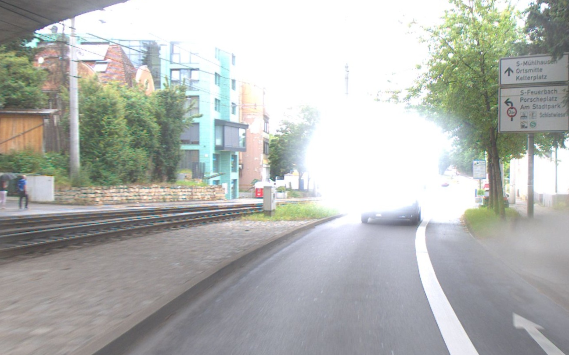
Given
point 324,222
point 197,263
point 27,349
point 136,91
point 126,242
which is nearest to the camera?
point 27,349

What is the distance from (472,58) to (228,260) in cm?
1564

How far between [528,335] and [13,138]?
1920 inches

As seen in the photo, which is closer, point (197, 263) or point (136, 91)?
point (197, 263)

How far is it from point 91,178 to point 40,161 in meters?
3.75

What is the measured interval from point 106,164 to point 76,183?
317cm

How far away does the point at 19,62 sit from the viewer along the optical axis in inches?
2074

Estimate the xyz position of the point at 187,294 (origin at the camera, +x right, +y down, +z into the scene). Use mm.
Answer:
(-1130, 1305, 8403)

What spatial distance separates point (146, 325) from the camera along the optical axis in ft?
22.0

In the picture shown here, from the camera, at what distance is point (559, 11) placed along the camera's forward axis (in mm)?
20074

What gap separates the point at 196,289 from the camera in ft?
28.8

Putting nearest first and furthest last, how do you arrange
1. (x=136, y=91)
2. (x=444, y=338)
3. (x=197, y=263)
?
1. (x=444, y=338)
2. (x=197, y=263)
3. (x=136, y=91)

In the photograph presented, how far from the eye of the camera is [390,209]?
23835mm

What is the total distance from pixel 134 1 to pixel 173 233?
22.9 feet

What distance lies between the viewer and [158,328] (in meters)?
6.84

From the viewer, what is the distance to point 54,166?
154 feet

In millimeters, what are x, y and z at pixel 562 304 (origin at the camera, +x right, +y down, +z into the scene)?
(3313, 1451, 8286)

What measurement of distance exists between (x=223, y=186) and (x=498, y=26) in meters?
48.9

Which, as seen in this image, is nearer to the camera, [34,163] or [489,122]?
[489,122]

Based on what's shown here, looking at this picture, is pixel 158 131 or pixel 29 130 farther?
pixel 158 131

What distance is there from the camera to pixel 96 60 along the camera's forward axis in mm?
68042

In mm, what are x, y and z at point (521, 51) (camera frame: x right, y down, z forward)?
(7264, -3689, 21292)

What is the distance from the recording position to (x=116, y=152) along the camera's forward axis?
50.0 metres
